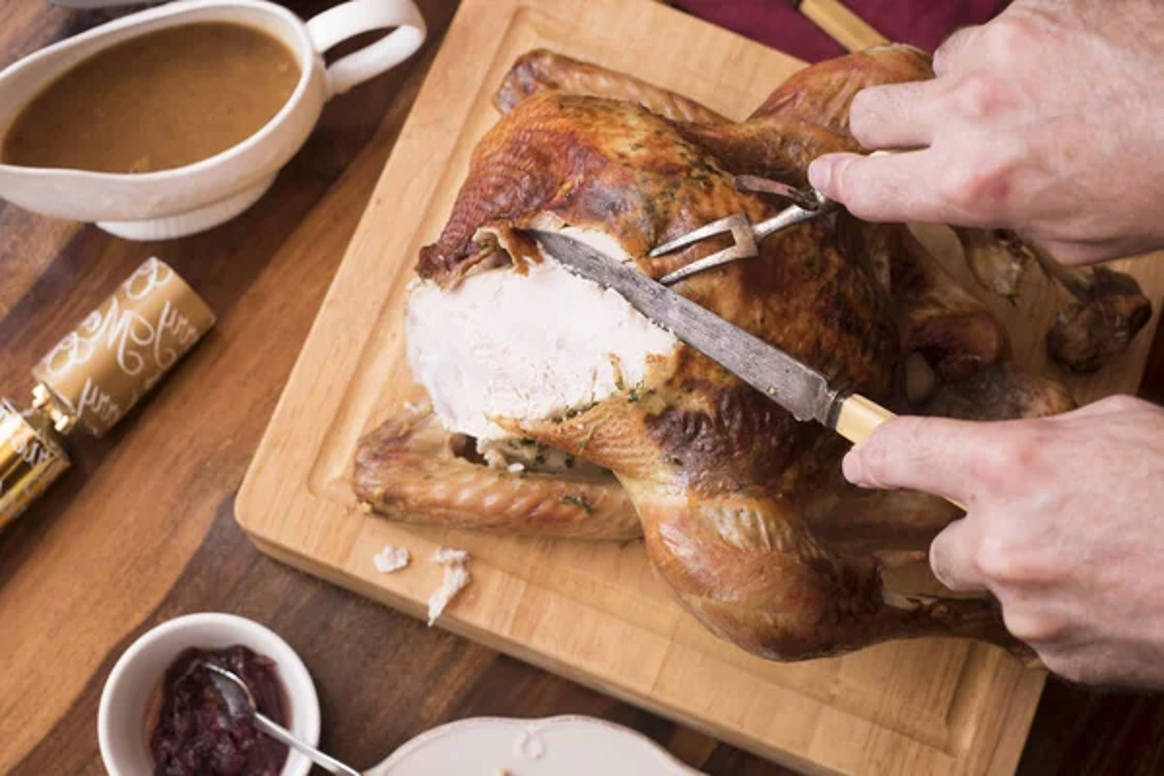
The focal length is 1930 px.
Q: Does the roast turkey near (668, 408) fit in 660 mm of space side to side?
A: yes
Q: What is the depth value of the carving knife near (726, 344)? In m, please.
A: 0.92 m
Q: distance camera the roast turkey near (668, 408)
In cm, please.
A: 95 cm
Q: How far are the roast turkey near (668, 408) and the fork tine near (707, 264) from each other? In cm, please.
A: 7 cm
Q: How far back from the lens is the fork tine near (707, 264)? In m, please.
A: 0.93 m
